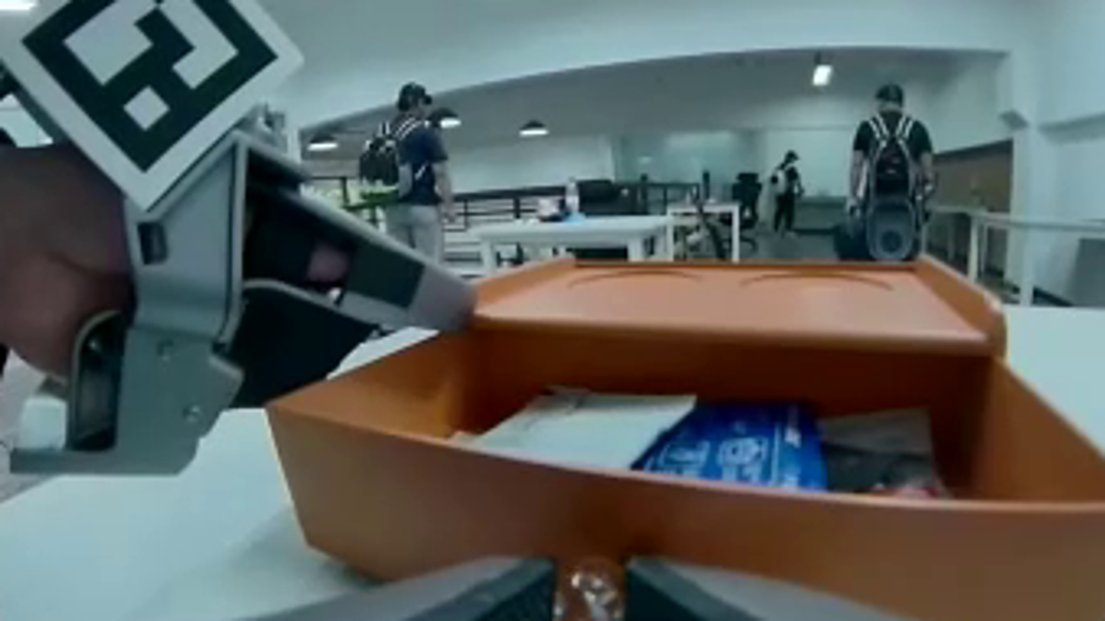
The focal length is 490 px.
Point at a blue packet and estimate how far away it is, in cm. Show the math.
Pixel: (769, 446)
Edges: (652, 446), (818, 446)
Span in pixels = 818 − 652 = 166 px
Real span ≈ 5.7 cm
Depth = focal length × real span ÷ span in pixels = 490 × 5.7 ÷ 166 = 16.8 cm
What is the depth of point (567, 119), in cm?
596.6
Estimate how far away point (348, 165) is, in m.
5.795
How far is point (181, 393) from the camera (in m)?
0.114
